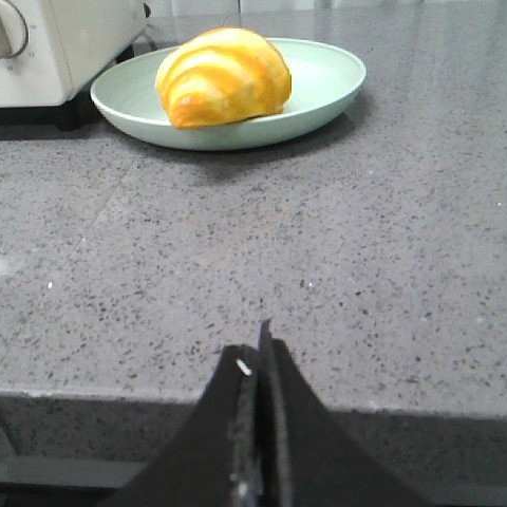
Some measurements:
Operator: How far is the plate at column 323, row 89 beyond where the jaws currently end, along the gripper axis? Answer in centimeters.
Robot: About 31.6 centimeters.
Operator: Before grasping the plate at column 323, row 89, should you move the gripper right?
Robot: Yes.
